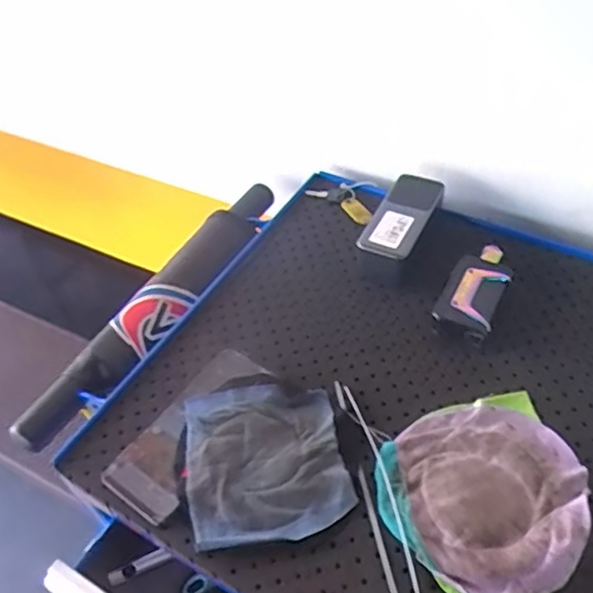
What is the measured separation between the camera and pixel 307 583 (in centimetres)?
46.2

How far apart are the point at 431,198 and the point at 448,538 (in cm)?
35.5

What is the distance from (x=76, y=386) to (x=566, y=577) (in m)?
0.48

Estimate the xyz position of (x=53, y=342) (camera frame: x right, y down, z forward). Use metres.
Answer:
(-0.542, 0.103, 1.381)

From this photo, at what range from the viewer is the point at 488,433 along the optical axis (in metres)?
0.52

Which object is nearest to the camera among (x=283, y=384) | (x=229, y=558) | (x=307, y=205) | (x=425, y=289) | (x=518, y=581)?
(x=518, y=581)

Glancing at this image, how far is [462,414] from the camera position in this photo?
53.6 cm

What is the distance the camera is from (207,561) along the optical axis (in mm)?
480

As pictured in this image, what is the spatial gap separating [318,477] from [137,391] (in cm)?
19.8

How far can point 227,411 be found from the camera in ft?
1.81

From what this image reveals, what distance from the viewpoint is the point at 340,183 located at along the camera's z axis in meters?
0.75

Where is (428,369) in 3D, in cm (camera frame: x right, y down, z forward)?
(12.4, 6.9, 57.9)

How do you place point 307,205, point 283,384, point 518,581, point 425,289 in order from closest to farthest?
1. point 518,581
2. point 283,384
3. point 425,289
4. point 307,205

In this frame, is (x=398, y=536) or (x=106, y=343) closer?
(x=398, y=536)

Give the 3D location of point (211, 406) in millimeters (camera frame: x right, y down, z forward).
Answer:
(-77, 99, 556)

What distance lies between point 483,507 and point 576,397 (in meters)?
0.15

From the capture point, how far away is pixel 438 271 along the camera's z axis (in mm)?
641

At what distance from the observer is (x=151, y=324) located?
2.265 feet

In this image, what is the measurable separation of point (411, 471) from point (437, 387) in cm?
9.3

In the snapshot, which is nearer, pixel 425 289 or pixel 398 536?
pixel 398 536

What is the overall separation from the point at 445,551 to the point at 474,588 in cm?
3.1

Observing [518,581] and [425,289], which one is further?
[425,289]

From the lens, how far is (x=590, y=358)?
574mm
